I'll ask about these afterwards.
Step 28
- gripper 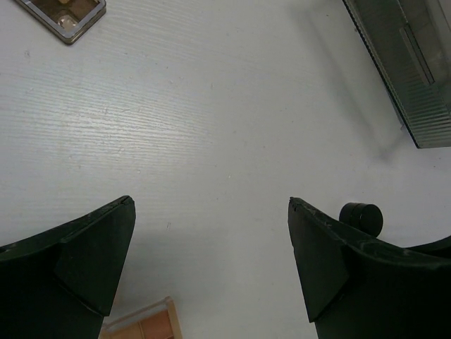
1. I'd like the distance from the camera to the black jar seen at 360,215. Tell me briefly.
Close to 34.3cm.
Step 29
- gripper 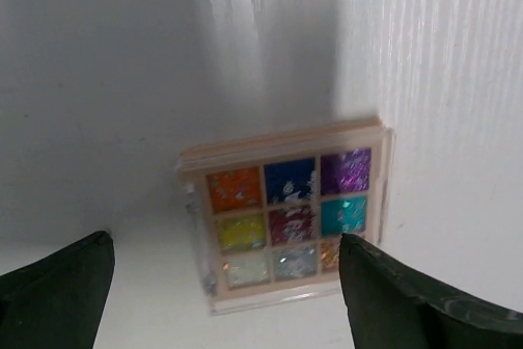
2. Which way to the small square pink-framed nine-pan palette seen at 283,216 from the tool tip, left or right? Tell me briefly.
The small square pink-framed nine-pan palette seen at 283,216? right.
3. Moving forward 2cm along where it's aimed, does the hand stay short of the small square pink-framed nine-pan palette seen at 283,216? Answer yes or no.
No.
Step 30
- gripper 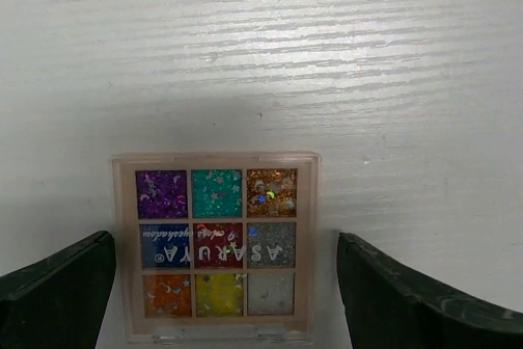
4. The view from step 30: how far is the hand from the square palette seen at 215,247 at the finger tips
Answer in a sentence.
Distance is 0.4cm.
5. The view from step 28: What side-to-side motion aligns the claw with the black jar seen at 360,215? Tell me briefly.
Just about 18.0cm right.
